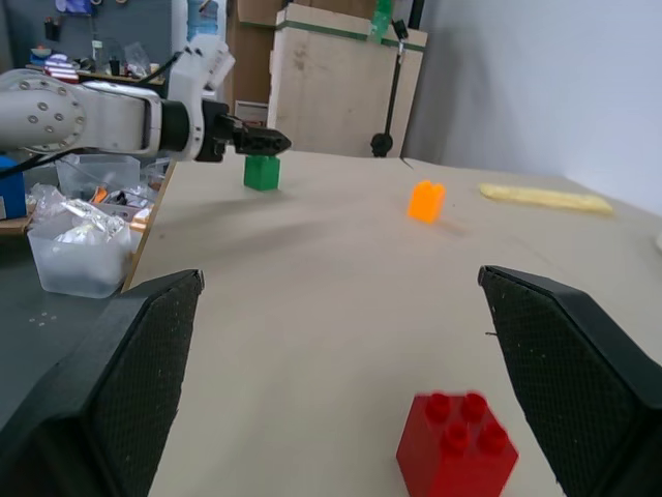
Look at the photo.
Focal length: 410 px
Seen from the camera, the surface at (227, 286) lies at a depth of 30 cm.
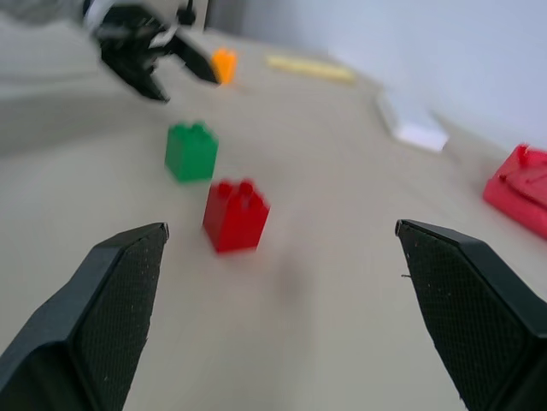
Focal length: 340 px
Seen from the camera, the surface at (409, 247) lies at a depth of 10 cm.
